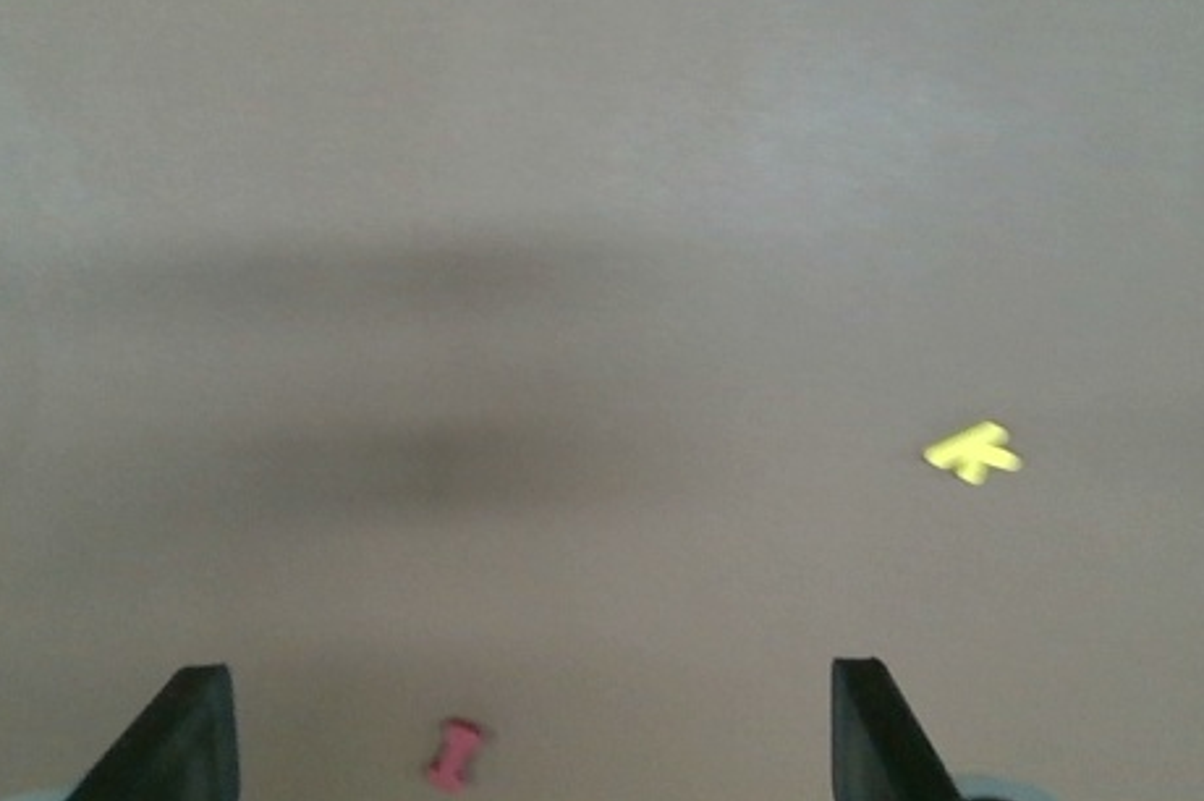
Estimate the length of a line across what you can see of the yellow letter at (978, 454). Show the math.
Actual size ≈ 3.3 cm
Opposite edges: (939, 470), (1009, 442)
Apparent size = sqrt((1009 - 939)^2 + (470 - 442)^2) = 75 px
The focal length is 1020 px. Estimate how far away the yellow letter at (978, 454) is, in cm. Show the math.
Depth = focal length * actual size / apparent size = 1020 * 3.3 / 75 = 44.9 cm
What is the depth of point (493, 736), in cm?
46.8
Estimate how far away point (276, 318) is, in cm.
45.0
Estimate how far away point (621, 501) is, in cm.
45.3
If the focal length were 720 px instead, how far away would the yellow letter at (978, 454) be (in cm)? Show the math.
Depth = focal length * actual size / apparent size = 720 * 3.3 / 75 = 31.7 cm
